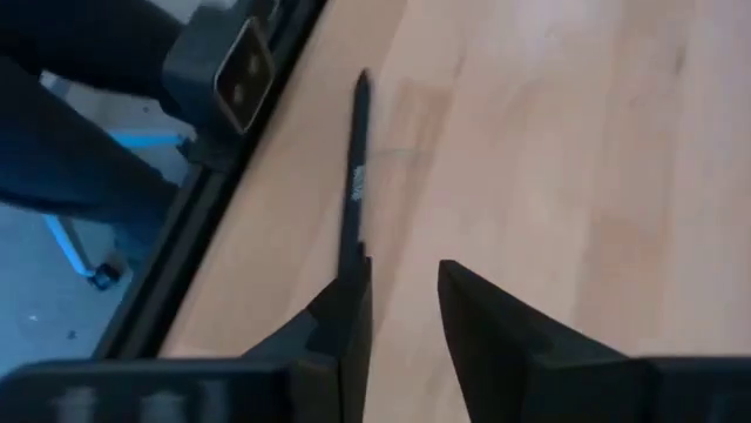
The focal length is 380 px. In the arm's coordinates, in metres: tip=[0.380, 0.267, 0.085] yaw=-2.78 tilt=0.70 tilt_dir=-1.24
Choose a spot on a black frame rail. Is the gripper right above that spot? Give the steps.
Black frame rail: at (223, 201)
Spot straight below the gripper: (390, 308)
Error right in the picture ≈ -0.090 m
Error up in the picture ≈ 0.054 m
Picture right, in the arm's axes = (cos(yaw), sin(yaw)) = (cos(-2.78), sin(-2.78)) = (-0.935, -0.354)
Picture up, in the arm's axes = (-sin(yaw), cos(yaw)) = (0.354, -0.935)
Move = error right × picture right + error up × picture up = -0.090 × (-0.935, -0.354) + 0.054 × (0.354, -0.935) = (0.103, -0.019) m
Target = tip + move = (0.380, 0.267) + (0.103, -0.019) = (0.483, 0.248) m
Distance to move = √(0.103² + (-0.019)²) = 0.105 m
Lined up (within 0.02 m)? 0.105 ≥ 0.02, so no
